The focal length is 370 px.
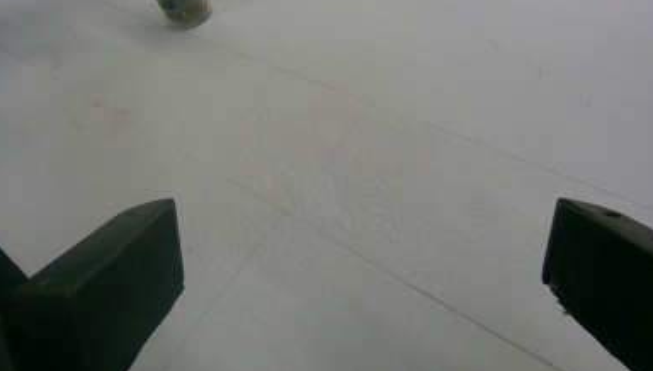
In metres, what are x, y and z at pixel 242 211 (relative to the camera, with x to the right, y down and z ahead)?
(-0.048, 0.015, 0.212)

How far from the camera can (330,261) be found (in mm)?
189

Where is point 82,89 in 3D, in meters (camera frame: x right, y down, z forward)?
(-0.194, -0.077, 0.293)

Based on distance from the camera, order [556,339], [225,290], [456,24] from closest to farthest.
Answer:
[556,339] < [225,290] < [456,24]

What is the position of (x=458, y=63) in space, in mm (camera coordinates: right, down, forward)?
(89, -82, 249)

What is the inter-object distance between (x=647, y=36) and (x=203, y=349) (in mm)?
325

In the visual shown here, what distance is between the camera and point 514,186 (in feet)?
0.64

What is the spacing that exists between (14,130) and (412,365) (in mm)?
322

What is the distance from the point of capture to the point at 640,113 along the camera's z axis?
20.9cm

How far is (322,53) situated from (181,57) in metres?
0.12

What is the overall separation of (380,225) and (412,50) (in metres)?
0.14

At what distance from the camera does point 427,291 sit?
0.17 m

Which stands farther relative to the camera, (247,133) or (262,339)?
(247,133)

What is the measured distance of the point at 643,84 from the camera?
0.22m

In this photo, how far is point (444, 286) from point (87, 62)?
0.33m

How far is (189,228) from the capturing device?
211 mm

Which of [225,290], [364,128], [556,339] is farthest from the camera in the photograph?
[364,128]

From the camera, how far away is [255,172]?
225 millimetres

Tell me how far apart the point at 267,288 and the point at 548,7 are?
0.27 meters

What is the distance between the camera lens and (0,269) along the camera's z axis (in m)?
0.21

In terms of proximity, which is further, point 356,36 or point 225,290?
point 356,36

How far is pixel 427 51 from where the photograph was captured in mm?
259
